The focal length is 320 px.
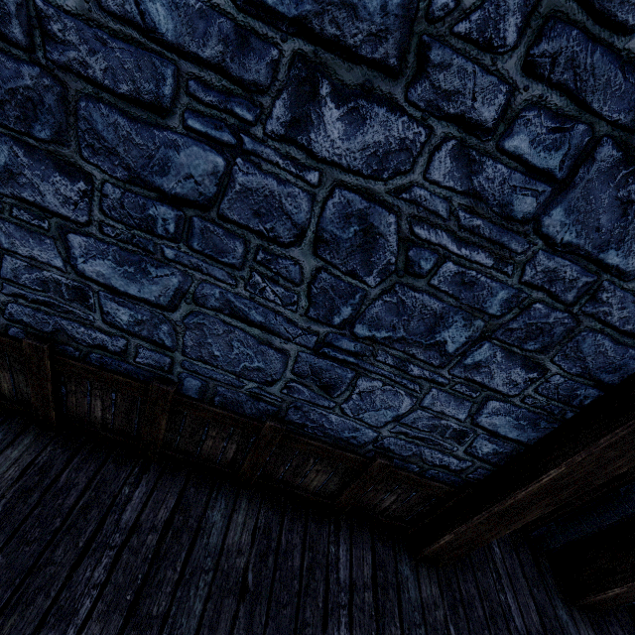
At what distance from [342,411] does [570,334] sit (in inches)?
63.5

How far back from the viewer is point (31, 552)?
2.30 metres

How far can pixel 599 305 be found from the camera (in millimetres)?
1844

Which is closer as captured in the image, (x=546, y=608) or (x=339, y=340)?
(x=339, y=340)

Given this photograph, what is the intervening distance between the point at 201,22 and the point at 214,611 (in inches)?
144

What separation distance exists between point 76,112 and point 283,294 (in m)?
1.34

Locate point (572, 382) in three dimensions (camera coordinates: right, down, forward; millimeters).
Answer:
(1752, 446, 2178)

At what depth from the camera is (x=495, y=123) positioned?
1406 mm

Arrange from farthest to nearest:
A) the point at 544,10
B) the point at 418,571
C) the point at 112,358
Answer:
the point at 418,571 → the point at 112,358 → the point at 544,10

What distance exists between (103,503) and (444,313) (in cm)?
312

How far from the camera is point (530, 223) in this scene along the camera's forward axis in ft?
5.34

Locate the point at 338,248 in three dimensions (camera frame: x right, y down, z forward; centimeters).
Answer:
(12, -39, 179)

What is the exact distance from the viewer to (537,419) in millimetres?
2404

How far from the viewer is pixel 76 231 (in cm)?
187

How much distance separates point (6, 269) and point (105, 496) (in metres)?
1.97

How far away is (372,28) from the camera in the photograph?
1.27m

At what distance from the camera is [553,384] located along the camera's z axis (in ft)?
7.23

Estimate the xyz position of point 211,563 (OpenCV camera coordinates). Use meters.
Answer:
(-0.88, 2.06, 2.66)

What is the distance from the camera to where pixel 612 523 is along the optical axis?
3639 millimetres

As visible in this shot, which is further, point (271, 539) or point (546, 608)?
point (546, 608)

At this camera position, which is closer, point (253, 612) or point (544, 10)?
point (544, 10)

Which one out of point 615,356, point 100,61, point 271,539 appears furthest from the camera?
point 271,539

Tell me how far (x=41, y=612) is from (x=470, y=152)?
3784 mm
